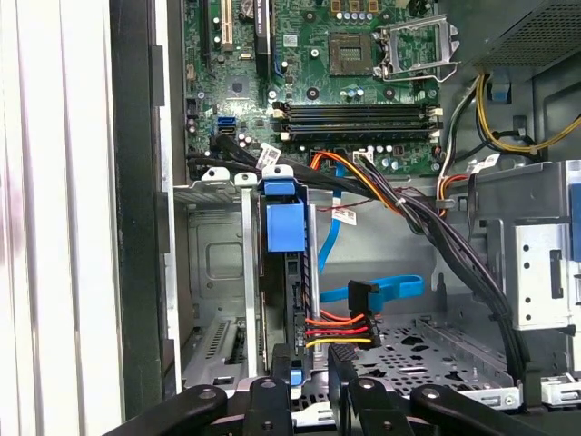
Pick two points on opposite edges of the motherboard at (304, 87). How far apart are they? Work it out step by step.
Real size ≈ 24.5 cm
Endpoints: (185, 87), (438, 87)
Size in pixels = 438 − 185 = 253 px
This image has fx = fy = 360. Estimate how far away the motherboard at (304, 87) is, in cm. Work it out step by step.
Distance = focal length × real size ÷ size in pixels = 360 × 24.5 ÷ 253 = 34.9 cm
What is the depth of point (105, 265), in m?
0.179
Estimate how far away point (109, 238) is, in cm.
17.9
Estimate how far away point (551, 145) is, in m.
0.344
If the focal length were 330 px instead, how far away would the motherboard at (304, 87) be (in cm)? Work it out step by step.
Distance = focal length × real size ÷ size in pixels = 330 × 24.5 ÷ 253 = 32.0 cm
